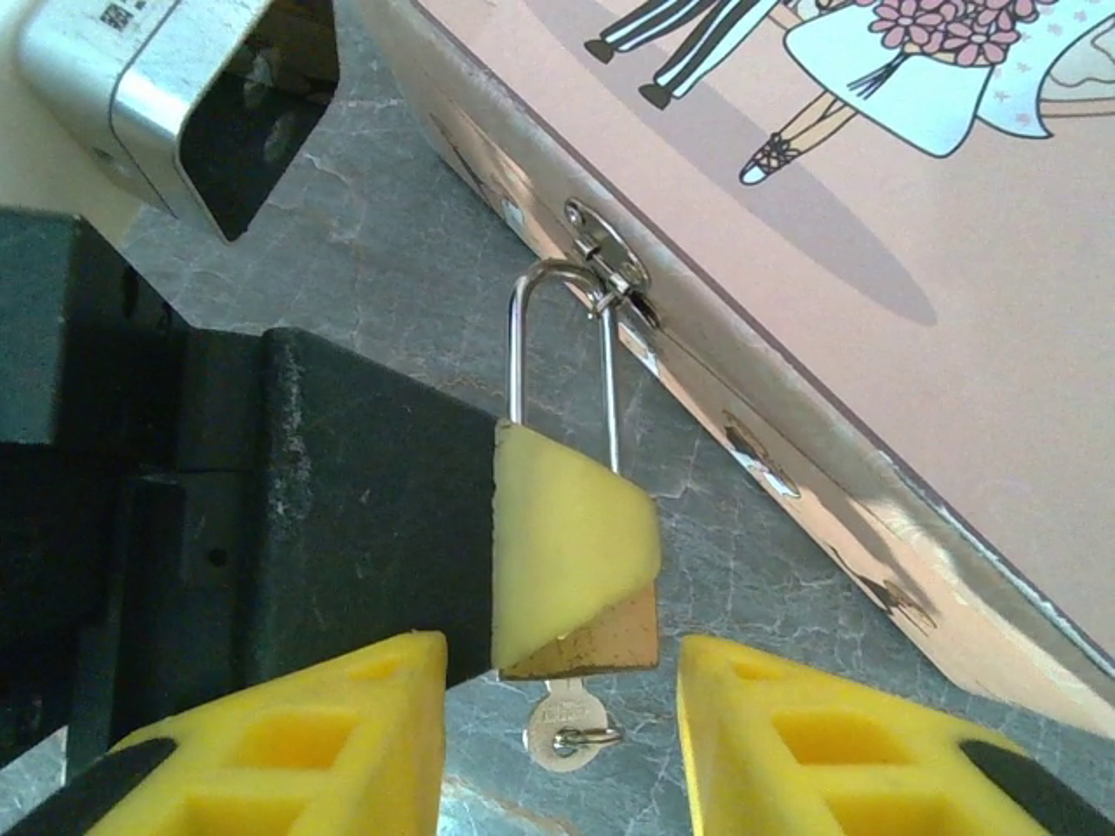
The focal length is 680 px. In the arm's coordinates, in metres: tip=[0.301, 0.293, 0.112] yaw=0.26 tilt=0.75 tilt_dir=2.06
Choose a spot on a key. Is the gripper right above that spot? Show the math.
Key: pixel (567, 732)
Where the gripper would land: (598, 654)
Error right in the image ≈ -0.007 m
Error up in the image ≈ -0.015 m
Image right, in the arm's axes = (cos(yaw), sin(yaw)) = (cos(0.26), sin(0.26)) = (0.966, 0.257)
Image up, in the arm's axes = (-sin(yaw), cos(yaw)) = (-0.257, 0.966)
Move = error right × image right + error up × image up = -0.007 × (0.966, 0.257) + (-0.015) × (-0.257, 0.966) = (-0.003, -0.016) m
Target = tip + move = (0.301, 0.293) + (-0.003, -0.016) = (0.298, 0.277) m
Distance to move = √((-0.003)² + (-0.016)²) = 0.016 m
Lined up (within 0.02 m)? 0.016 < 0.02, so yes
